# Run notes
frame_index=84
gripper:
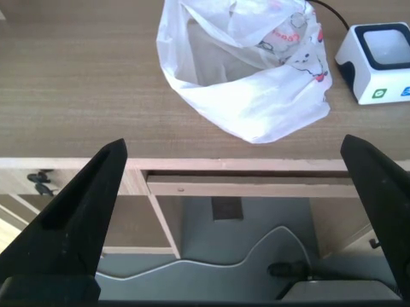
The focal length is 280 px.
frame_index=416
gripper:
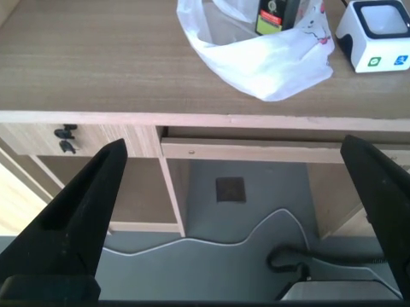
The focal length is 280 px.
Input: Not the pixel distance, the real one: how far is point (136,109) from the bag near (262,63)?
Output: Around 0.195 metres.
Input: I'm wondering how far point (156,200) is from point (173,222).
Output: Around 0.098 metres.
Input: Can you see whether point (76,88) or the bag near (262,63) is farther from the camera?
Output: Point (76,88).
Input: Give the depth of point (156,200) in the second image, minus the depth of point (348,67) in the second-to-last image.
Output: 0.529 metres.
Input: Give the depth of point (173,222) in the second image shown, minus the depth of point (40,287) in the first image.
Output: 0.877 metres.
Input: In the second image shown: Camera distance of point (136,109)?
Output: Around 0.428 metres.
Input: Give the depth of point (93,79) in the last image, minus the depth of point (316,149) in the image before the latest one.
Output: 0.077 metres.
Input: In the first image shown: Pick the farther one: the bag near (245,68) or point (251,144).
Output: The bag near (245,68).
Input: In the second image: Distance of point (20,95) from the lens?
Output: Around 0.445 metres.
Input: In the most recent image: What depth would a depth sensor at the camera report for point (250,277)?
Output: Around 0.945 metres.
